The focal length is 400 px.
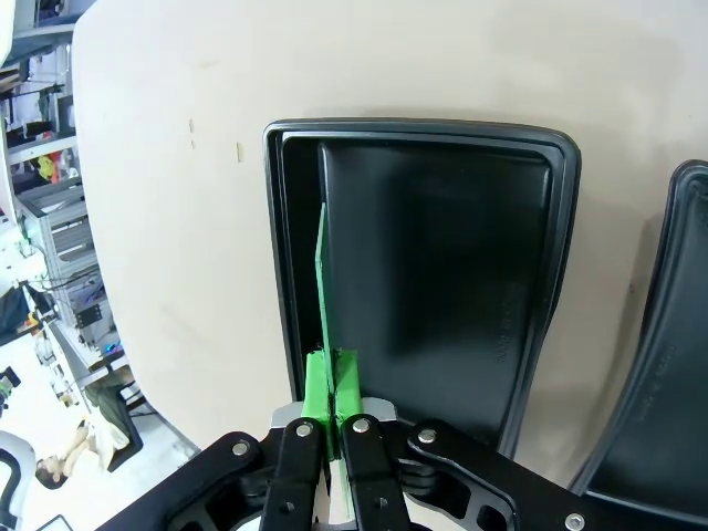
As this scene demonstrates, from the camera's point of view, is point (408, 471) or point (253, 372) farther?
point (253, 372)

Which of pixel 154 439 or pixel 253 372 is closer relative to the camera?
pixel 253 372

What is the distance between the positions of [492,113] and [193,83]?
0.210 metres

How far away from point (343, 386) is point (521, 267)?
0.089m

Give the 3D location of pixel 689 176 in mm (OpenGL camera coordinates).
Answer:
(99, 30, -87)

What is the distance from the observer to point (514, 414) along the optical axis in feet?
0.566

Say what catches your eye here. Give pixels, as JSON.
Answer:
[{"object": "BCB", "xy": [320, 276]}]

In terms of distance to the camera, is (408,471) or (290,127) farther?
(290,127)

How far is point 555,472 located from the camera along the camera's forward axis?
0.603 feet

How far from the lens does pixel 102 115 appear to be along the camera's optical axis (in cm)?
35.1

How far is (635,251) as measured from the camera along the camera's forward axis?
13.0 centimetres

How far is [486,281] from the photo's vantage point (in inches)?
6.73

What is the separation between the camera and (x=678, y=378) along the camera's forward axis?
0.423ft

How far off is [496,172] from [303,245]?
0.101m

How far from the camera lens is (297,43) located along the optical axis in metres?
0.186

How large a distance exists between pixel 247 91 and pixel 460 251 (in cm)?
15.7

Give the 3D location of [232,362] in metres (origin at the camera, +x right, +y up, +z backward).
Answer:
(-0.111, -0.077, -0.338)

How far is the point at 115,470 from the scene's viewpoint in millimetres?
2394
